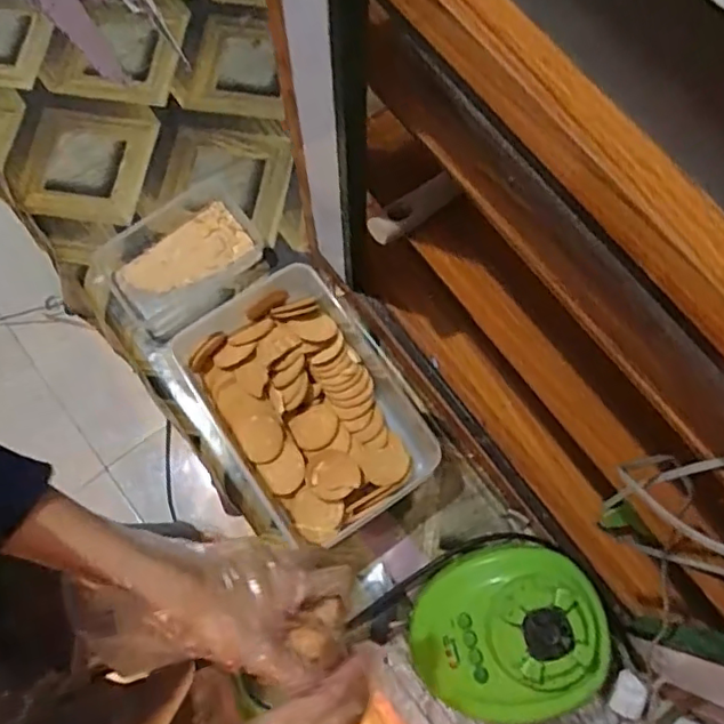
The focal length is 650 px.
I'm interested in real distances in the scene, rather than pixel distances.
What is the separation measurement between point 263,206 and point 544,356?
1.681 ft

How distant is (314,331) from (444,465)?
234 mm

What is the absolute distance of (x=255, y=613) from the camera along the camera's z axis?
0.447 m

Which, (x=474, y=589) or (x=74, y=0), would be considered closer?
(x=474, y=589)

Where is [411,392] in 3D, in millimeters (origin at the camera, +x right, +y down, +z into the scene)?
(64, 39, 842)

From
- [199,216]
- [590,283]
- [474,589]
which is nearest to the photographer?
[590,283]

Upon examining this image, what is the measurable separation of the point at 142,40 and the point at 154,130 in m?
0.161

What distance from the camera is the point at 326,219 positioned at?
0.993 metres

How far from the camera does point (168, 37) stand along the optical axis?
1.015 metres

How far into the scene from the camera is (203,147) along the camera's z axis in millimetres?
966

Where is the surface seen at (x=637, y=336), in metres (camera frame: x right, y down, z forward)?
(0.199, -0.019, 0.470)

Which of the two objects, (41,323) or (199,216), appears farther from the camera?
(41,323)

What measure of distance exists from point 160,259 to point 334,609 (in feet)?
1.923

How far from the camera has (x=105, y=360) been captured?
4.839 ft

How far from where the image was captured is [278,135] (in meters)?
0.972

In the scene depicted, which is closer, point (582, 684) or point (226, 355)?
point (582, 684)

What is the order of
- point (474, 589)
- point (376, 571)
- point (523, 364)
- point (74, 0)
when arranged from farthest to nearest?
point (74, 0) > point (376, 571) > point (474, 589) > point (523, 364)

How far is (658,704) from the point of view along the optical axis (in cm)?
76.0

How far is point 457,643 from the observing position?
69.6cm

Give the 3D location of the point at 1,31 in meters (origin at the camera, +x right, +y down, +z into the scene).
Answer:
(-0.564, -0.518, 1.022)

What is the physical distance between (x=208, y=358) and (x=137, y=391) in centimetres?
69.1

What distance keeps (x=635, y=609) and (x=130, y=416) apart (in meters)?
1.099

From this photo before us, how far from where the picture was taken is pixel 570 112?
289 millimetres
